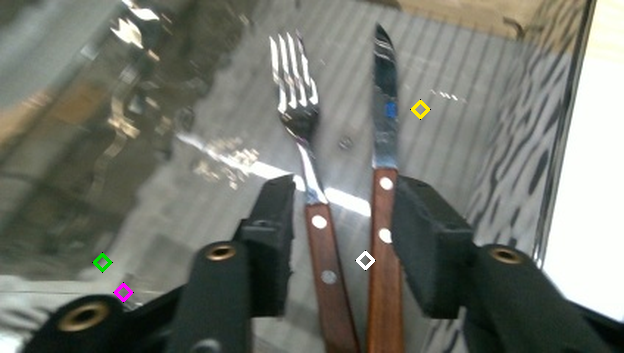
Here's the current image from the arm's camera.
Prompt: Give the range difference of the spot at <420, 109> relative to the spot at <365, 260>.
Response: 2.9 cm

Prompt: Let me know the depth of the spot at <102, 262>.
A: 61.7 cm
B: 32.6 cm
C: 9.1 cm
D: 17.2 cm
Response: D

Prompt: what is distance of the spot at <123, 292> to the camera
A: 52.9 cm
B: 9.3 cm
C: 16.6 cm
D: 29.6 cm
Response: C

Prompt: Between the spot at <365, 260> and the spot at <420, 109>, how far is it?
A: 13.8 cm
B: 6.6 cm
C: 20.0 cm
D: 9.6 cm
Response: D

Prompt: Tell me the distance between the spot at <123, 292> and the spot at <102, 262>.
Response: 2.1 cm

